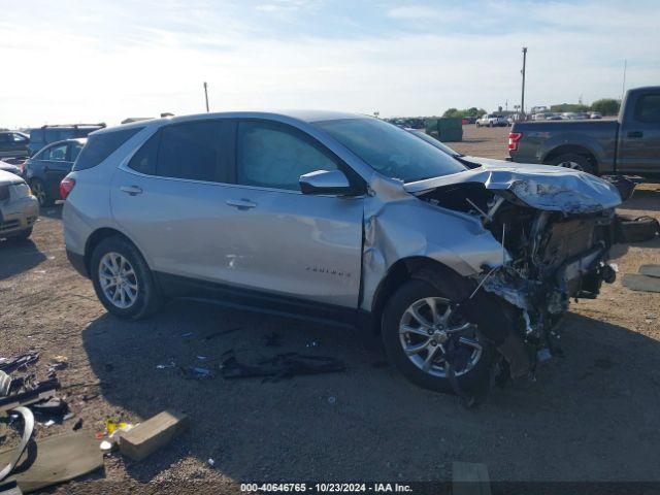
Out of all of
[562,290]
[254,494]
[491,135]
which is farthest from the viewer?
[491,135]

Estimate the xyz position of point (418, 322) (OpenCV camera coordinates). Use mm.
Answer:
(593, 503, 4043)

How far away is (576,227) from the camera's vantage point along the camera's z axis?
14.6 feet

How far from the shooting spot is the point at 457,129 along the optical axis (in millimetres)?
43031

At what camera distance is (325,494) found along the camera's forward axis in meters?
3.15

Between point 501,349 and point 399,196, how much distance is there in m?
1.21

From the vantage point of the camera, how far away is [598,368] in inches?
173

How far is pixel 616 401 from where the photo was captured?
3938mm

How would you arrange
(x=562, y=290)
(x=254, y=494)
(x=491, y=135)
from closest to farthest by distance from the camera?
(x=254, y=494) → (x=562, y=290) → (x=491, y=135)

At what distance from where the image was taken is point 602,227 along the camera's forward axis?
16.3 ft

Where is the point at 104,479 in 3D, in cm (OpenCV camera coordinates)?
(-127, 131, 339)

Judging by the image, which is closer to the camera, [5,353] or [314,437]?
[314,437]

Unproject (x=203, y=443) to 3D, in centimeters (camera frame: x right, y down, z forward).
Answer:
(-77, 120, 367)

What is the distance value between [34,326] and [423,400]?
393 centimetres

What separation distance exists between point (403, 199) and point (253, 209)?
4.07 feet

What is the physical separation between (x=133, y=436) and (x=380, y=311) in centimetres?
181

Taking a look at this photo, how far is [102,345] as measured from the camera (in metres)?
5.26

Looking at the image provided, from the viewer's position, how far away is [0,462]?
356 cm

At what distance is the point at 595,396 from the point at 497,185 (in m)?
1.57

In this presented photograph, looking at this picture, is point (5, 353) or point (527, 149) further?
point (527, 149)

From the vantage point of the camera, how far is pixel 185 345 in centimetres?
516

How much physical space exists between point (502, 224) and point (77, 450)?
9.90ft

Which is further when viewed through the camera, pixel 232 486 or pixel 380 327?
pixel 380 327
